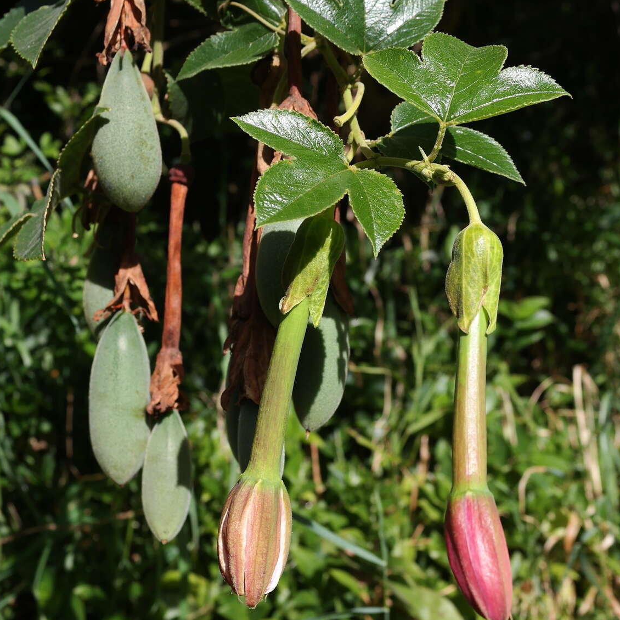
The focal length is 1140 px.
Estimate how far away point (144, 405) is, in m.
0.450
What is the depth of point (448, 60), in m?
0.393
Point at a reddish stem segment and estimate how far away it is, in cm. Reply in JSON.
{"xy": [172, 304], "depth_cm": 46.0}
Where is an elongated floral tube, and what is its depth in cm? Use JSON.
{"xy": [474, 490], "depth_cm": 36.2}
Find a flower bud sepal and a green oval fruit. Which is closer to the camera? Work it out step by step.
Flower bud sepal: pixel (479, 553), depth ≈ 35.6 cm
Green oval fruit: pixel (119, 398), depth ≈ 44.5 cm
Depths: 35.6 < 44.5
Closer to the camera: flower bud sepal
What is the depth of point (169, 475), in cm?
44.5
